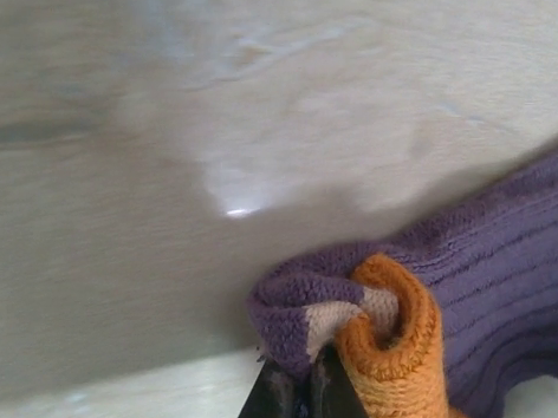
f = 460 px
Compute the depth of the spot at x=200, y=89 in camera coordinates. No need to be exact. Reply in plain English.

3 in.

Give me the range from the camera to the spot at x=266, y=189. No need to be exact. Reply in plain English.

I'd estimate 3 in.

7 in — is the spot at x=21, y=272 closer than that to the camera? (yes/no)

yes

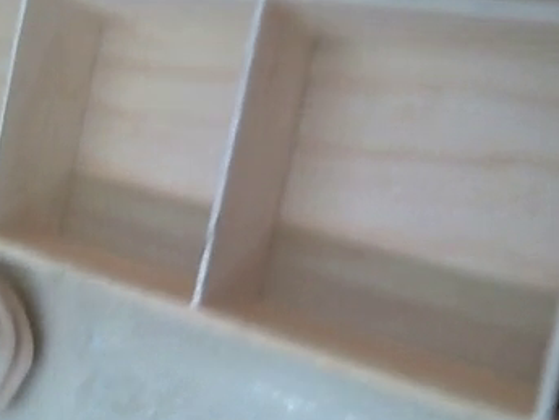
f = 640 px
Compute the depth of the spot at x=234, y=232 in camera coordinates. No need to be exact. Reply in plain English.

9 in.

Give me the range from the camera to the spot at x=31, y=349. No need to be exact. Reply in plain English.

I'd estimate 12 in.

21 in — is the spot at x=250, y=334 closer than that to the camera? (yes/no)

yes

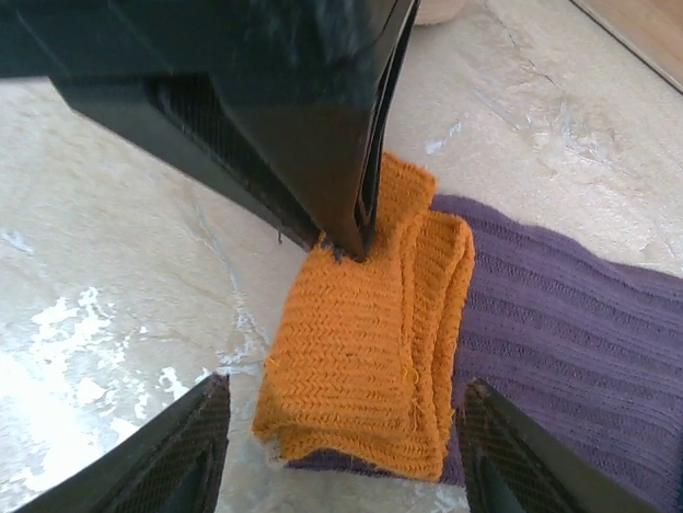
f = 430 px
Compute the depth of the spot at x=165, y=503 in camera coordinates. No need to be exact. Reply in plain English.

3 in.

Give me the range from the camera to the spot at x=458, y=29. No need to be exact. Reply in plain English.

I'd estimate 7 in.

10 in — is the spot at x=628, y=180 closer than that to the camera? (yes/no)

yes

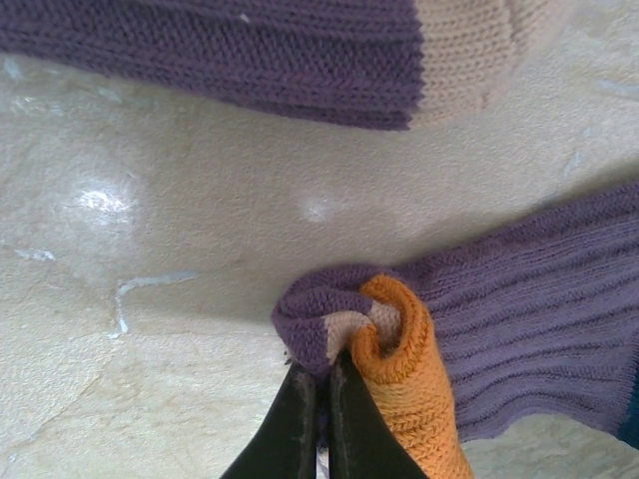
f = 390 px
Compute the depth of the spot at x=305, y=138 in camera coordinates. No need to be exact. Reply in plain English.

3 in.

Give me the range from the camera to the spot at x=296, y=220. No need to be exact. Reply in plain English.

I'd estimate 4 in.

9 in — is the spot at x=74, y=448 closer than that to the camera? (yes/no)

yes

